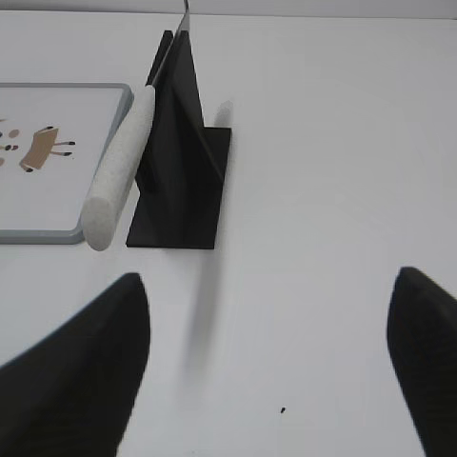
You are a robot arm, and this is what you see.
1. The handle — how far ahead of the fingertips along the approach axis?
Around 14.1 cm
2. The handle, relative to the gripper: left side or right side?
Left
